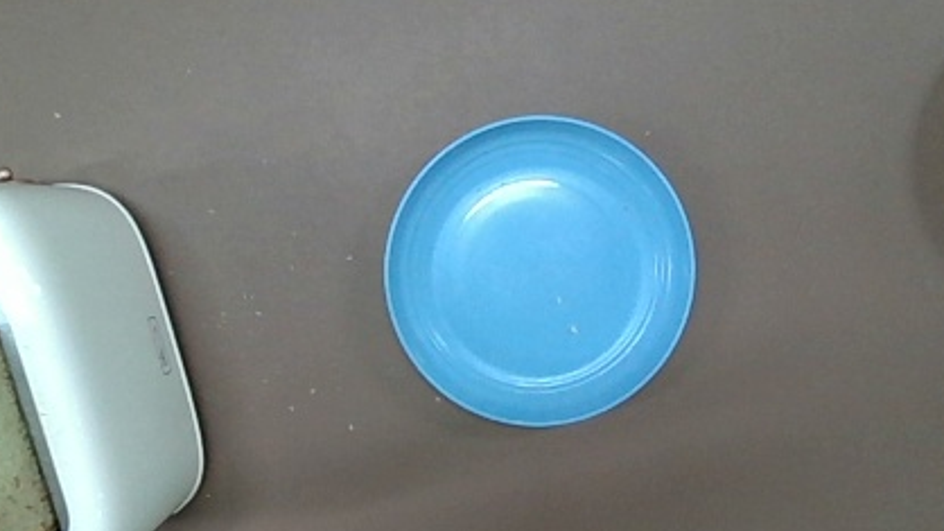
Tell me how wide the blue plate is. 19.8 centimetres
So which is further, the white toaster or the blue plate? The blue plate
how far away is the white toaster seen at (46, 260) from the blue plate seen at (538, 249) 29.6 centimetres
